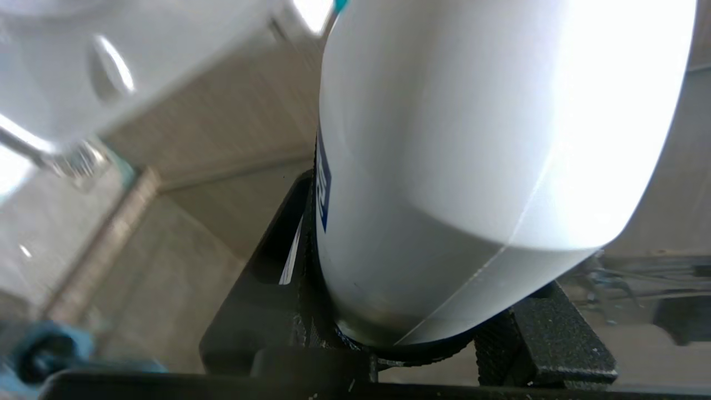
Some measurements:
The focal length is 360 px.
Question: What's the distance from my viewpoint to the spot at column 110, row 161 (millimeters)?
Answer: roughly 338 millimeters

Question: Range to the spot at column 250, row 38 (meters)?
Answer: roughly 0.247 meters

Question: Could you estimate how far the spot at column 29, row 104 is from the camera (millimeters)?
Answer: roughly 284 millimeters

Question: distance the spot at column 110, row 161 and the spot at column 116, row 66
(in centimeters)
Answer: roughly 11.6 centimeters

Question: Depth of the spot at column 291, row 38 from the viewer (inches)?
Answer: roughly 9.8 inches

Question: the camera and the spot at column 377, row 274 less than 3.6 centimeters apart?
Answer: no

